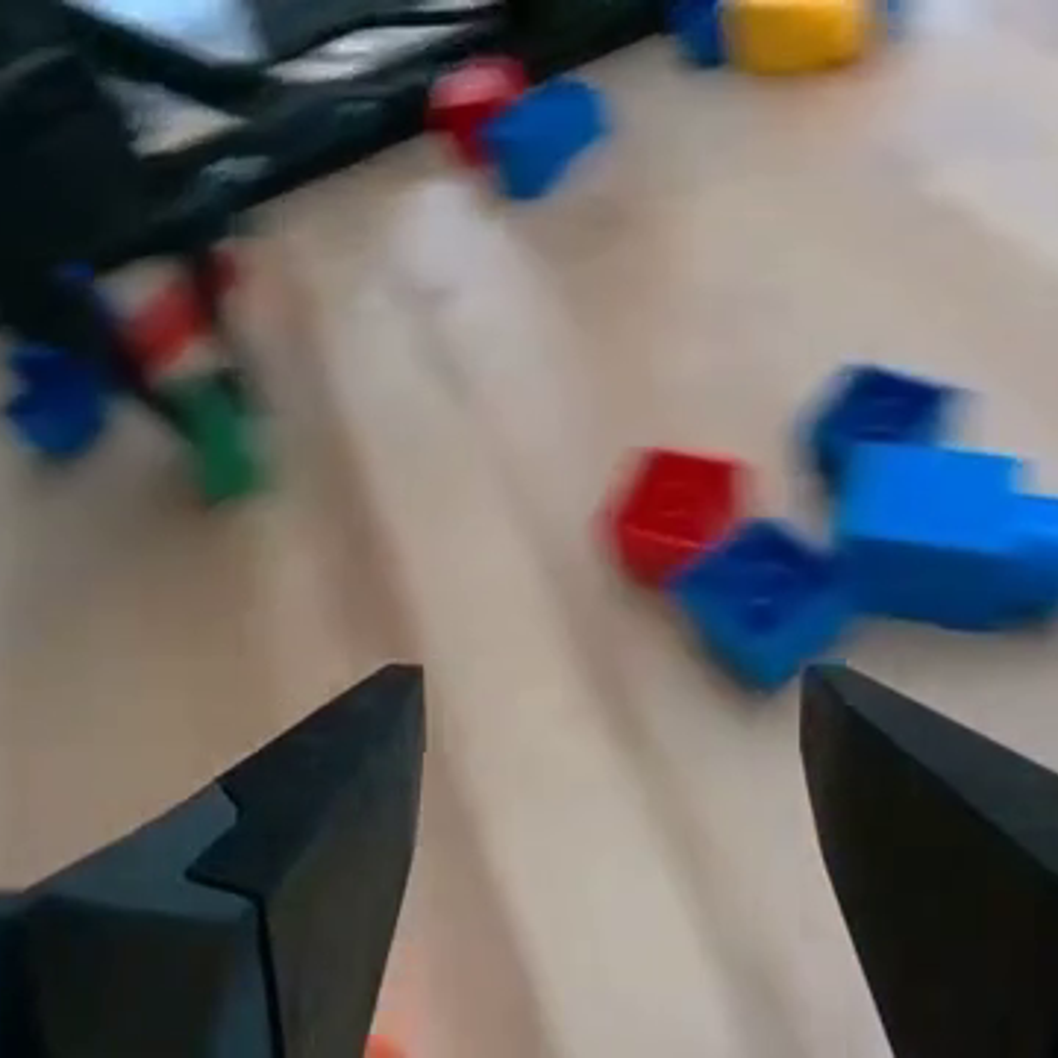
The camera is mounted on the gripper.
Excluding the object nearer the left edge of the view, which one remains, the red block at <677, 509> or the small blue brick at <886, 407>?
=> The small blue brick.
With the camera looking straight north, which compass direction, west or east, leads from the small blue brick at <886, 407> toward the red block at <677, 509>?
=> West.
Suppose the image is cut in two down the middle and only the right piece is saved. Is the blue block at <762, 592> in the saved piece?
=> Yes.
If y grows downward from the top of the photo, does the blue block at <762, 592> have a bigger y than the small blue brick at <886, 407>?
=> Yes.
